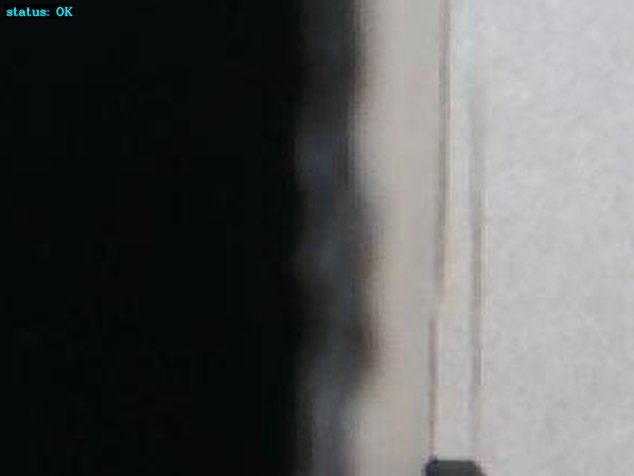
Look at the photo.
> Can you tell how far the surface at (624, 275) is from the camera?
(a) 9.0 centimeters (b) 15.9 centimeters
b
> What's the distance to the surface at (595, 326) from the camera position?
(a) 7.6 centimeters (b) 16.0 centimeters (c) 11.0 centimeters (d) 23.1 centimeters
b
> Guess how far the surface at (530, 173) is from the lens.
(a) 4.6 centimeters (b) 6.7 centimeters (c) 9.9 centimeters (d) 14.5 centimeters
d
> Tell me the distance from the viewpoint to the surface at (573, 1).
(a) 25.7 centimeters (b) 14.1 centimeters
b
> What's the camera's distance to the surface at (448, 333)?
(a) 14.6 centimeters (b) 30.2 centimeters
a
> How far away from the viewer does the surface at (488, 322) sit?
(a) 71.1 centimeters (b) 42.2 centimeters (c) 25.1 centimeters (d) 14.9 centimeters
d
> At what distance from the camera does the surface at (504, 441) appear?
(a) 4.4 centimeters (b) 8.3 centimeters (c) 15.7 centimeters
c
